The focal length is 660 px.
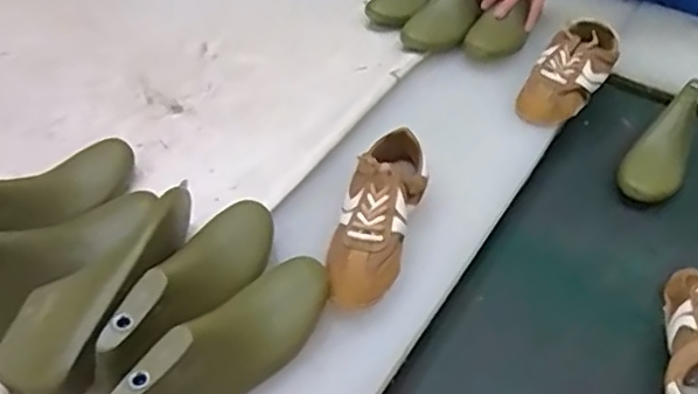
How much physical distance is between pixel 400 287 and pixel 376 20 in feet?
1.838

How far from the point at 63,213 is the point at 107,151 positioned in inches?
4.45

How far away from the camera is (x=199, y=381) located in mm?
559

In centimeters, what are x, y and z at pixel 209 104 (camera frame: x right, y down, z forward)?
(-19.4, -12.8, 94.0)

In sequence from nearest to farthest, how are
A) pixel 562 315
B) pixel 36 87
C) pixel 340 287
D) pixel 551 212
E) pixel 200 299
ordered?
pixel 200 299 < pixel 340 287 < pixel 562 315 < pixel 551 212 < pixel 36 87

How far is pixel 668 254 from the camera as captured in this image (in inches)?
33.38

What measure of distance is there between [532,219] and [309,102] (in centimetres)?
34.5

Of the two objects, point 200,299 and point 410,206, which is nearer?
point 200,299

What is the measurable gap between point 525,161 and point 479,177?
0.086m

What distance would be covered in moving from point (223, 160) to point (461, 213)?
0.305m

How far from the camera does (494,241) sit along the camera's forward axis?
83.1cm

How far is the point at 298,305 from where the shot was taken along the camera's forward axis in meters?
0.646

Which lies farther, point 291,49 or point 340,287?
point 291,49

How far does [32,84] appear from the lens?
3.198ft

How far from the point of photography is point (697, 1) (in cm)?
124.5

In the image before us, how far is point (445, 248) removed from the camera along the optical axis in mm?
749

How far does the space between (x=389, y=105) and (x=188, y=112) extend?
276 mm

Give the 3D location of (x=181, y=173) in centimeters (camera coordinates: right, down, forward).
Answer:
(-20.5, -2.8, 82.4)

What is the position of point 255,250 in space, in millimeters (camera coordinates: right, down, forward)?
(-102, 59, 726)

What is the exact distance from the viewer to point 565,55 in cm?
98.0

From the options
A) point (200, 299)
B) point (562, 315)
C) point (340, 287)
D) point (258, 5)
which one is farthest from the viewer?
point (258, 5)

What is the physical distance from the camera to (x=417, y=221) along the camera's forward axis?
0.766 m

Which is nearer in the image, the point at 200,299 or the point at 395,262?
the point at 200,299
